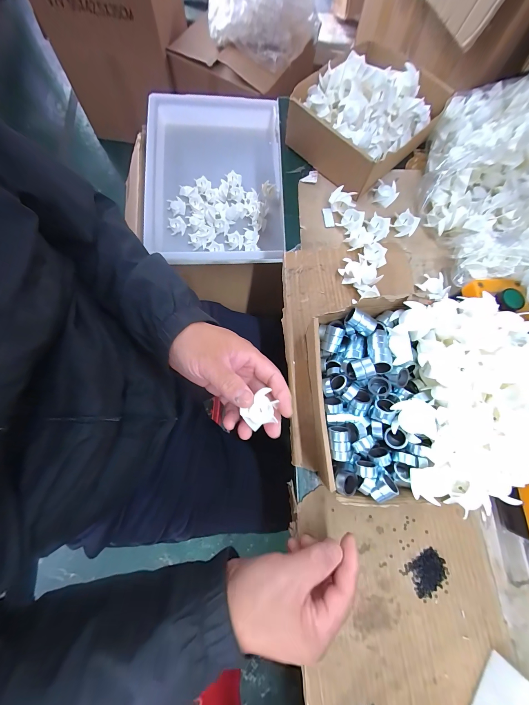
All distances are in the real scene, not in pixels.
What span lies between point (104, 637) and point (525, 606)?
1.439 feet

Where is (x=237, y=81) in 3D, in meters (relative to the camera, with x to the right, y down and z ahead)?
(-0.104, -1.058, 1.007)

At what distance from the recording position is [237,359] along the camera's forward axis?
0.28 metres

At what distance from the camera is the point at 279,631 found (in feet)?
0.67

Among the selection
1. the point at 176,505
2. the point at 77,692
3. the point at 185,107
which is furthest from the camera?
the point at 185,107

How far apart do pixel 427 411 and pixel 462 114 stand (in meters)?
0.52

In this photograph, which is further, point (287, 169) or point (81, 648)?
point (287, 169)

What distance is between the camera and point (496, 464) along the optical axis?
0.24 meters

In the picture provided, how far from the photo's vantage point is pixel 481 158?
38.5cm

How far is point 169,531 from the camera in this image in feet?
1.39

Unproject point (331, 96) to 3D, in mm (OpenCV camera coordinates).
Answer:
(107, -409, 411)

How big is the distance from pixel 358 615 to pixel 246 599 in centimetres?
16.8

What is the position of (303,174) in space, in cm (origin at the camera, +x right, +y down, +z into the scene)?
(6.7, -30.4, 43.9)

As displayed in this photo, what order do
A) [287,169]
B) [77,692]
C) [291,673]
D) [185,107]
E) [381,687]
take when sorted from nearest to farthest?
[77,692], [381,687], [287,169], [185,107], [291,673]

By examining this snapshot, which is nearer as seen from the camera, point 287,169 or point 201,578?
point 201,578

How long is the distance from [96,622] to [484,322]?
459mm

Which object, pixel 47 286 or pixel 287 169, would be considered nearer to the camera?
pixel 47 286

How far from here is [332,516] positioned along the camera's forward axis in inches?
12.34

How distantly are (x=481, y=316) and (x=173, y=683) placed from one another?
420 mm

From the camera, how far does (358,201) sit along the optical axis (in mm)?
442

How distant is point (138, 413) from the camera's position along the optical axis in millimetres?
330

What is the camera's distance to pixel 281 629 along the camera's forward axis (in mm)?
205

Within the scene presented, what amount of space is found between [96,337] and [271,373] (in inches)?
7.12
